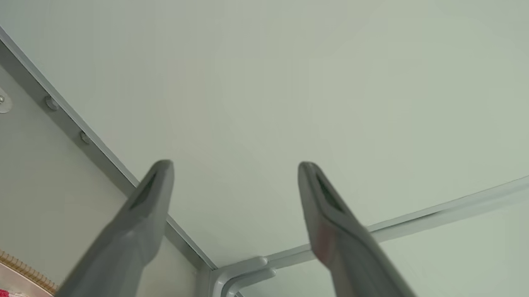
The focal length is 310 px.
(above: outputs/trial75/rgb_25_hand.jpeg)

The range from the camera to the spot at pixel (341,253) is 7.4 cm.
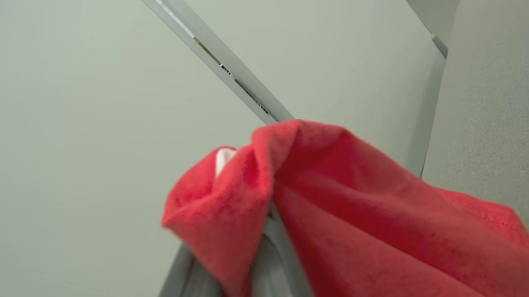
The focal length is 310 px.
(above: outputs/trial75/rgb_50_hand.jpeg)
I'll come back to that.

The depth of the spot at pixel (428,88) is 115.8 cm.
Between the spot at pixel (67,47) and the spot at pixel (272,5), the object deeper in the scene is the spot at pixel (272,5).
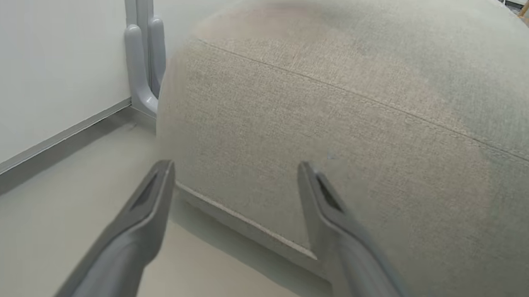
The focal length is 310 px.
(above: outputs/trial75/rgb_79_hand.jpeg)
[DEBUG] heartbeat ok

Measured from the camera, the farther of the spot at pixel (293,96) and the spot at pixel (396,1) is the spot at pixel (396,1).
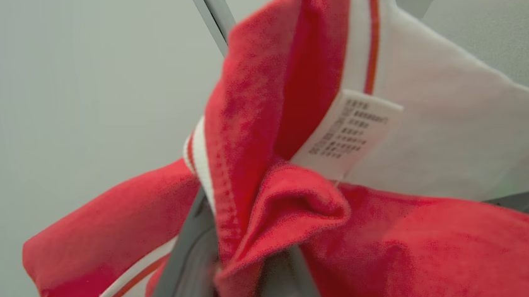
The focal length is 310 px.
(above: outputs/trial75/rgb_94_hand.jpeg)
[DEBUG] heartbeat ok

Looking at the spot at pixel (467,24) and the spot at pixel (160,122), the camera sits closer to the spot at pixel (160,122).
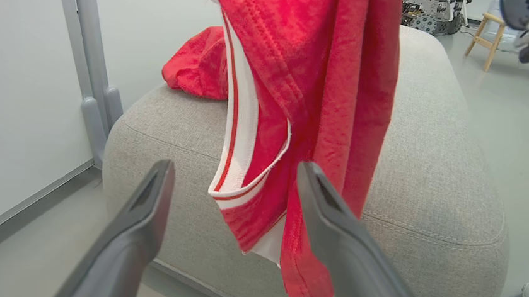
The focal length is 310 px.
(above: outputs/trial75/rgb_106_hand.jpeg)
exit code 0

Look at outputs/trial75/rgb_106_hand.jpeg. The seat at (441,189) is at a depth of 36.5 cm.
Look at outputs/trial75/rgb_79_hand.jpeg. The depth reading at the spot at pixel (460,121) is 30.5 cm.
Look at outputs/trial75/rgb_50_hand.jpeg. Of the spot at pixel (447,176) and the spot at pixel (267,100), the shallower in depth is the spot at pixel (447,176).
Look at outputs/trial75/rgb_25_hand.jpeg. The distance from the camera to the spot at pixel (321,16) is 53.6 cm.
